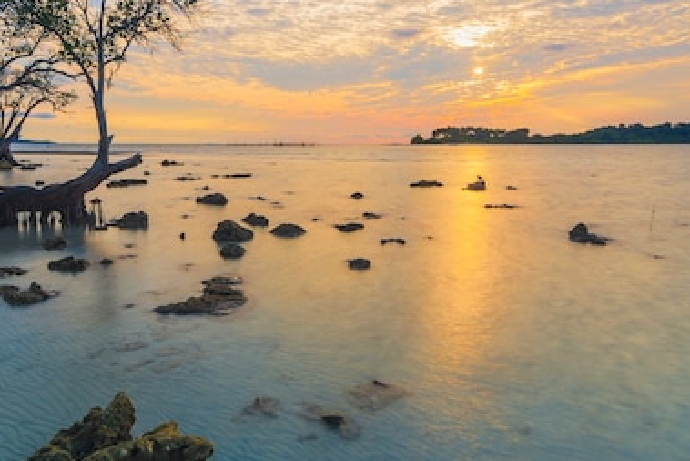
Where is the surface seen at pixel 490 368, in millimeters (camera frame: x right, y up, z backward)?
(1949, -1897, -7517)

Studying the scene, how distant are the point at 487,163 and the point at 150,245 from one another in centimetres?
7052

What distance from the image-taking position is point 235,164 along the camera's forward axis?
68.5m

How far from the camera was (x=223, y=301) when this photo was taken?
9.65 meters

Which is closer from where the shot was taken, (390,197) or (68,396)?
(68,396)

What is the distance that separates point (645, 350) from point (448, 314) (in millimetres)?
2964

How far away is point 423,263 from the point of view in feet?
46.6

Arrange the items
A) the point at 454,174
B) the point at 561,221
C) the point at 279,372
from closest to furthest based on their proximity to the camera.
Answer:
the point at 279,372 < the point at 561,221 < the point at 454,174

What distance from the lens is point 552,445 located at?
18.4 feet

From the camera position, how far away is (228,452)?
498 cm

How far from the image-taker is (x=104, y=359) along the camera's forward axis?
6852 mm

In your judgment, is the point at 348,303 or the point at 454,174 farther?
the point at 454,174

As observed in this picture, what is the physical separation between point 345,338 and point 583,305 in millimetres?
5220

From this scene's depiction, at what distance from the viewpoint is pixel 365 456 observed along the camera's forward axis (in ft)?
16.9

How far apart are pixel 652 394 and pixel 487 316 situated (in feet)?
10.8

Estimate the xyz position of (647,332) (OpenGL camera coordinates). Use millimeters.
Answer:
(4905, -1662, -9345)

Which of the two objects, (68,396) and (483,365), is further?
(483,365)

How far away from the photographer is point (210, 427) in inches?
213

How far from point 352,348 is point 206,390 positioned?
8.05 ft

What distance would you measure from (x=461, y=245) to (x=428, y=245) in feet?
3.56

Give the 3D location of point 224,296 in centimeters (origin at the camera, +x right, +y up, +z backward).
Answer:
(-241, -129, -992)

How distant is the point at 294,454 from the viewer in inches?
199

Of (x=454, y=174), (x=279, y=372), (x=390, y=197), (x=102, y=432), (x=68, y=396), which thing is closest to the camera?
(x=102, y=432)
